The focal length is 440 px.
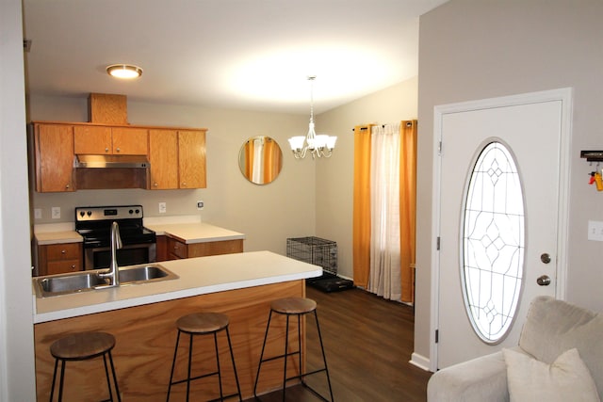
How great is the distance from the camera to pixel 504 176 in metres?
2.87

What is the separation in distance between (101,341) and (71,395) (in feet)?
1.58

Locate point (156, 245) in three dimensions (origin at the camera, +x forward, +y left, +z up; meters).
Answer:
(5.16, 1.70, -0.52)

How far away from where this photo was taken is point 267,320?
3.00 metres

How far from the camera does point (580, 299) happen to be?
2443mm

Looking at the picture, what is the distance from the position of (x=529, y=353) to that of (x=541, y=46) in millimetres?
1750

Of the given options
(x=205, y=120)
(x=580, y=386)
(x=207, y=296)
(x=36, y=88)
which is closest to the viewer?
(x=580, y=386)

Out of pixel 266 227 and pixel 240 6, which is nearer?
pixel 240 6

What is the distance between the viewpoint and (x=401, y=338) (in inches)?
160

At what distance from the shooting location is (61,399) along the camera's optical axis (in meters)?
2.19

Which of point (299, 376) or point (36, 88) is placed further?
point (36, 88)

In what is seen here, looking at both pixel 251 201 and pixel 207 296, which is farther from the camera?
pixel 251 201

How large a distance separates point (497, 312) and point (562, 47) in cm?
168

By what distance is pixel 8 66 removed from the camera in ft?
6.38

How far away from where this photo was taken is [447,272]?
3252 millimetres

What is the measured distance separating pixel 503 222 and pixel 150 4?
8.79ft

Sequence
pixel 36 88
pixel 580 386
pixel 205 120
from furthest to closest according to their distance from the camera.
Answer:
pixel 205 120 > pixel 36 88 > pixel 580 386

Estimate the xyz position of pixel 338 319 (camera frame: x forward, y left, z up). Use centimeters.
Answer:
(460, -39, -124)

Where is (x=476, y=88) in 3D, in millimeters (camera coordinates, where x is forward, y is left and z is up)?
(2992, -1190, 764)

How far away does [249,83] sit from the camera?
4.79m

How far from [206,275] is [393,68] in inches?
114

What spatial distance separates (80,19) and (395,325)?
3764 millimetres

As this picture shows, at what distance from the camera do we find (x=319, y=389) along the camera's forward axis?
10.2 ft
